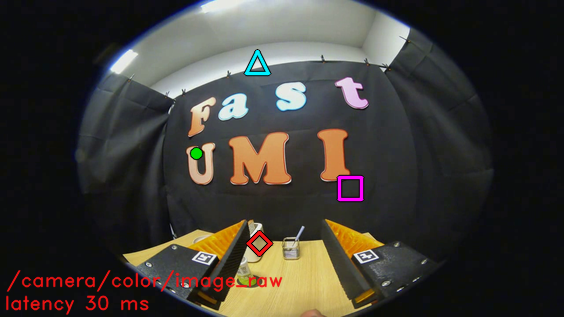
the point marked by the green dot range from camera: 864 mm
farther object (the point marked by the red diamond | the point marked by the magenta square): the point marked by the magenta square
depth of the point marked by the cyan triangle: 1011 mm
